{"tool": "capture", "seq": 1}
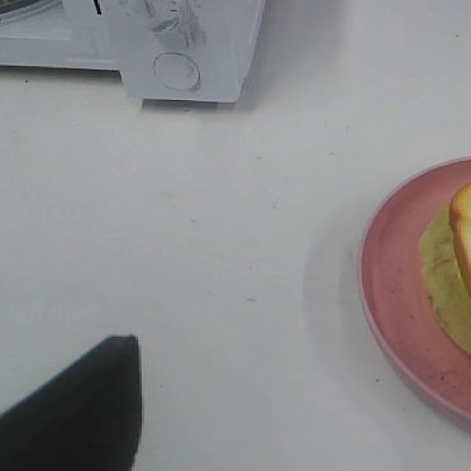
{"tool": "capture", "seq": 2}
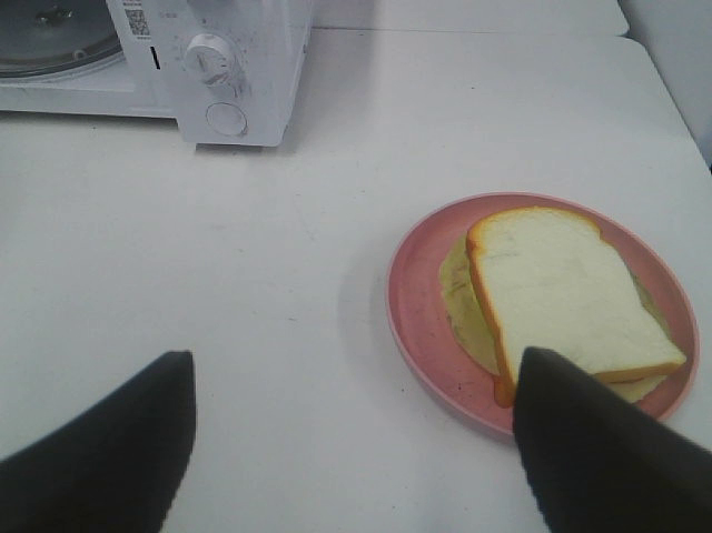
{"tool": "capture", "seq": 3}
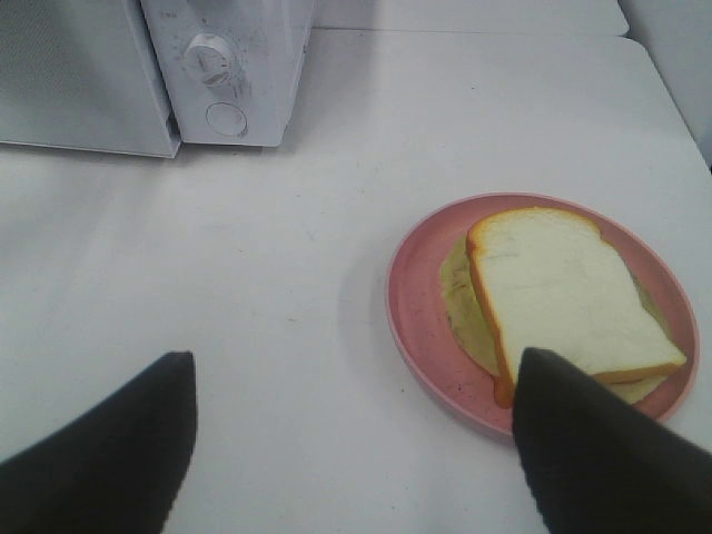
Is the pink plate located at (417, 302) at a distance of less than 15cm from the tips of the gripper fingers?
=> no
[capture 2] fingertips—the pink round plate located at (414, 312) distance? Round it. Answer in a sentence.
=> The pink round plate located at (414, 312) is 29cm away.
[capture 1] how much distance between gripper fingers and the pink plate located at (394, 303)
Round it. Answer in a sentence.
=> Distance is 29cm.
